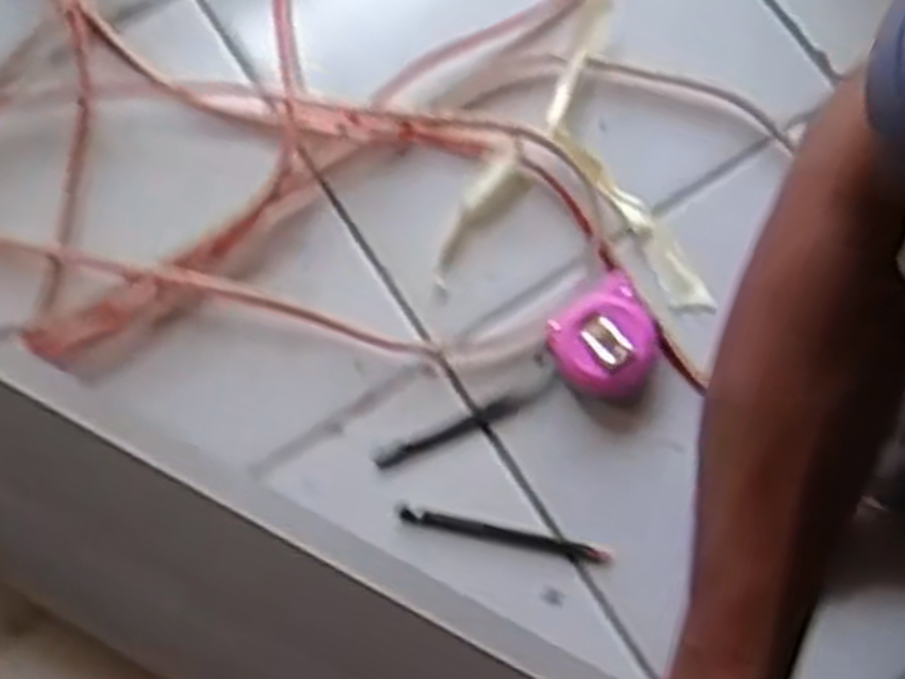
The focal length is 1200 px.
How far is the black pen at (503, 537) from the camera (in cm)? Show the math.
Opposite edges: (397, 511), (610, 559)
True size across the view ≈ 12.3 cm
Apparent size = sqrt((610 - 397)^2 + (559 - 511)^2) = 218 px
Distance from the camera = focal length * true size / apparent size = 1200 * 12.3 / 218 = 67.7 cm
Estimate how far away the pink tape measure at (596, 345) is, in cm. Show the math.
Opposite edges: (571, 303), (641, 391)
True size across the view ≈ 6.5 cm
Apparent size = sqrt((641 - 571)^2 + (391 - 303)^2) = 112 px
Distance from the camera = focal length * true size / apparent size = 1200 * 6.5 / 112 = 69.6 cm
